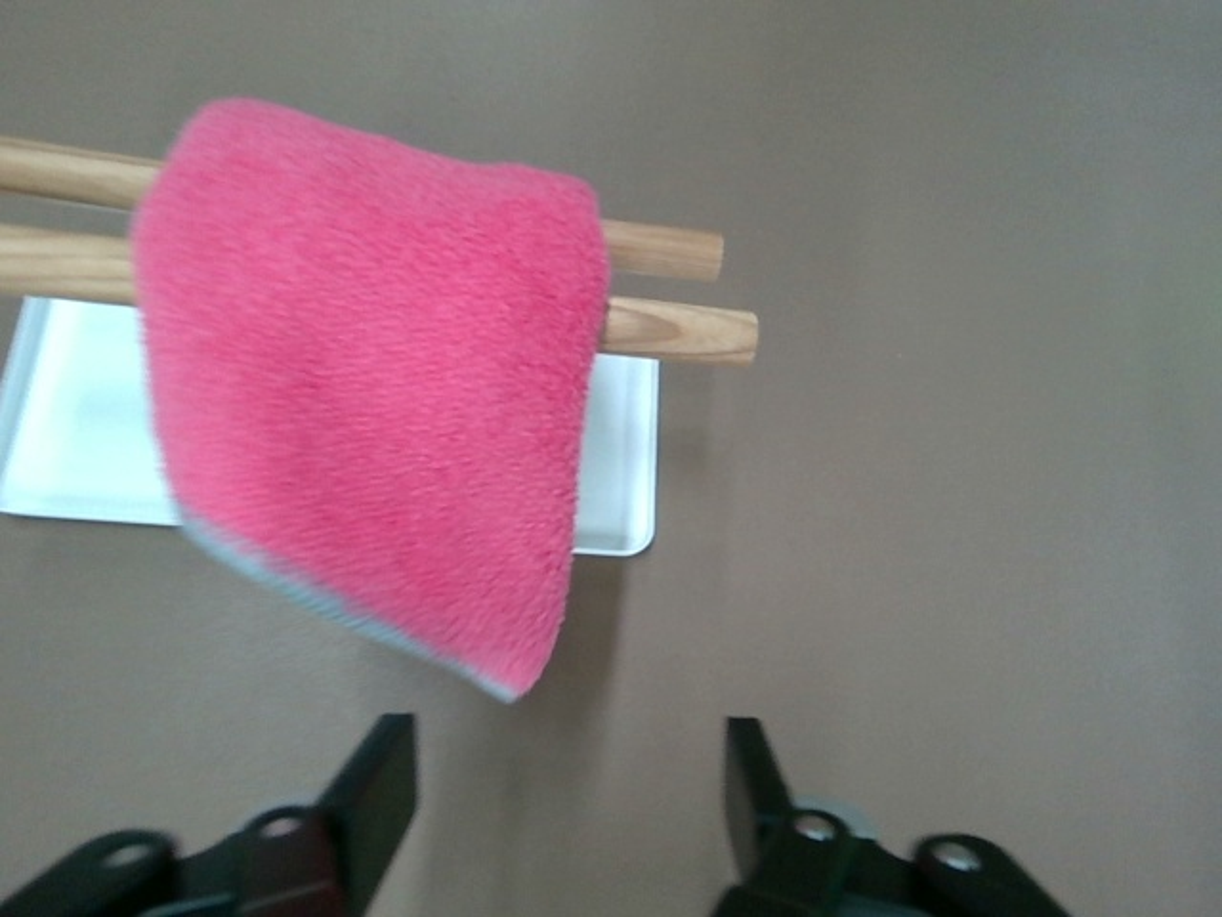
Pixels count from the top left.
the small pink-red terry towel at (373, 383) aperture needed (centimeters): 9.1
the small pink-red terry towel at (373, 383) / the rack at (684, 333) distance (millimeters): 70
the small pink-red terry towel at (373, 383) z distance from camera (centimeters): 15.6
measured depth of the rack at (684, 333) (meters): 0.170
